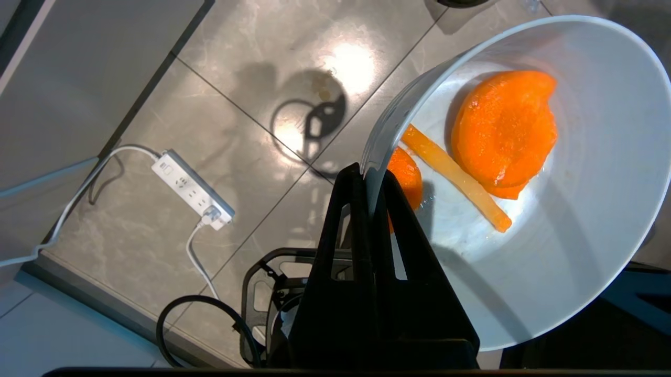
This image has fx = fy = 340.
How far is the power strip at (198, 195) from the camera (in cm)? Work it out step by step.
Physical span: about 21.0 cm
Endpoints: (160, 157), (226, 223)
Apparent span = sqrt((226 - 160)^2 + (223 - 157)^2) = 93 px
Distance from the camera = focal length * physical span / apparent span = 340 * 21.0 / 93 = 76.8 cm
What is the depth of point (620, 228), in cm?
12.8
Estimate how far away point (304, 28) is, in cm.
72.3
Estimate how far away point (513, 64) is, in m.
0.124
